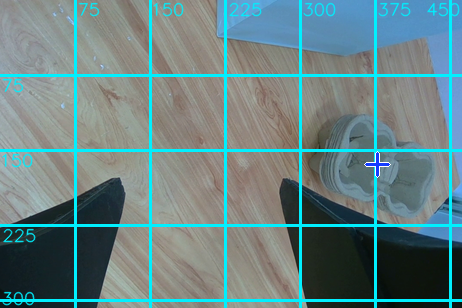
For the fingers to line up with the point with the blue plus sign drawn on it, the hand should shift 24 centimeters right.
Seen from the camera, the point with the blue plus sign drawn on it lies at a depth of 37 centimeters.
